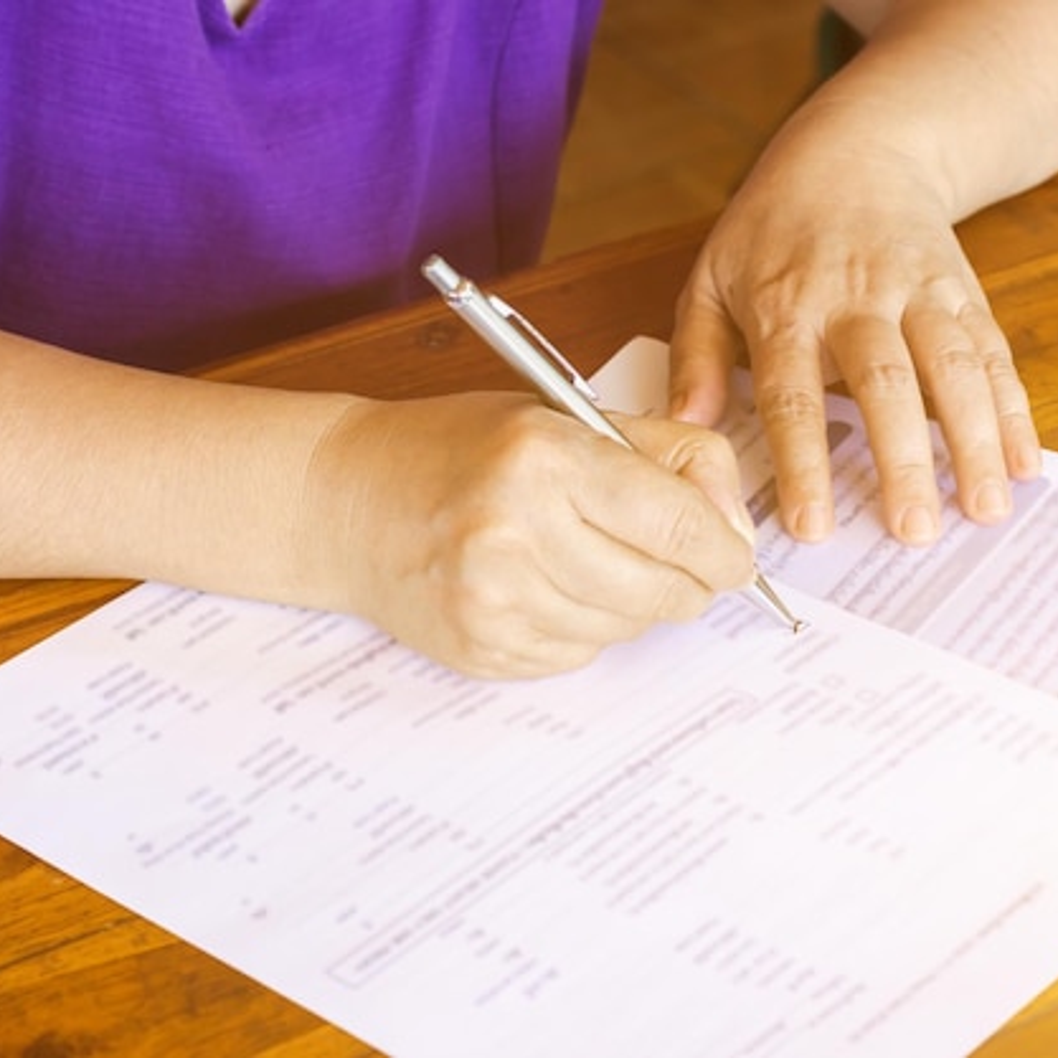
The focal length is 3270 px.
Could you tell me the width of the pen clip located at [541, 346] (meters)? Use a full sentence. To fit around the pen clip located at [541, 346], the fingers should spread 0.003 m.
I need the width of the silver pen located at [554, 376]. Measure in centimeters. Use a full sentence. The silver pen located at [554, 376] is roughly 1.1 cm across.
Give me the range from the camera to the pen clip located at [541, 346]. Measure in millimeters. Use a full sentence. The distance between the lens and the pen clip located at [541, 346] is 855 mm.
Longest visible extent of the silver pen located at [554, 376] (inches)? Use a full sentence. Taking its longest dimension, the silver pen located at [554, 376] measures about 5.1 in.
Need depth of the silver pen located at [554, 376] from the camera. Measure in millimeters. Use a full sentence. Along the camera's viewing axis, the silver pen located at [554, 376] is 805 mm out.
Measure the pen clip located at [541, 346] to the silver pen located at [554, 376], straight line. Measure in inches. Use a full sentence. In the real scene, the pen clip located at [541, 346] and the silver pen located at [554, 376] are separated by 2.0 in, point to point.
